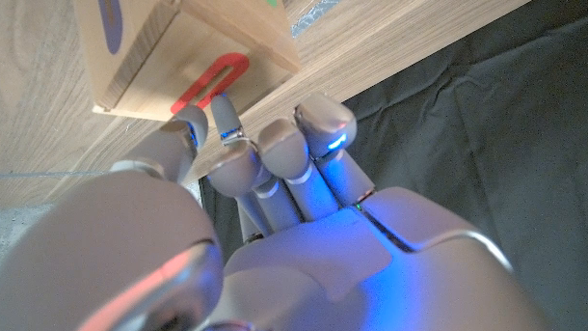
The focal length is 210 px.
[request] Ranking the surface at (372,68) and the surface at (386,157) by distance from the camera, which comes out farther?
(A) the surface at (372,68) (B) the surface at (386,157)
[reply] (B)
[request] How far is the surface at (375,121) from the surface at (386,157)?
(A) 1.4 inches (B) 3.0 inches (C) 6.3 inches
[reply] (B)
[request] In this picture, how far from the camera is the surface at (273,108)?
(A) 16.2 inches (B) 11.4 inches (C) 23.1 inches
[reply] (A)
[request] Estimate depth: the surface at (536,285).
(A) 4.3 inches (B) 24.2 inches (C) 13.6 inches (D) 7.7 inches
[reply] (C)
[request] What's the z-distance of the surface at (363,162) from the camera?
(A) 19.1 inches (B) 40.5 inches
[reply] (A)
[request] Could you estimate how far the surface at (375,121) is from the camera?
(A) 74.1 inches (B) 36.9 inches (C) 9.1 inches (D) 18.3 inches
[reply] (D)
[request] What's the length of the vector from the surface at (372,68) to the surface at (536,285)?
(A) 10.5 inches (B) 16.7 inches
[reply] (B)
